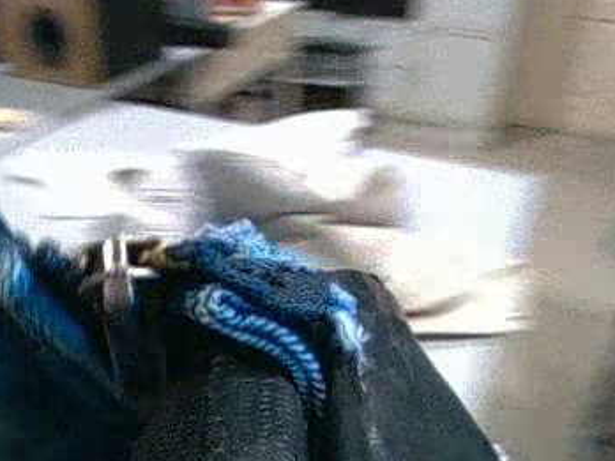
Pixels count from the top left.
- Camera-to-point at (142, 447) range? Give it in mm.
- 63 mm
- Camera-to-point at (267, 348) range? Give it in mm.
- 70 mm
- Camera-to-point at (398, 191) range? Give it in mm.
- 825 mm
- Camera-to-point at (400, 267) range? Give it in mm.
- 687 mm
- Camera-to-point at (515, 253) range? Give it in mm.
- 827 mm
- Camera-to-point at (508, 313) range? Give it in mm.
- 693 mm
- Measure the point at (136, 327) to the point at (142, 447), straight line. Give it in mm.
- 19 mm
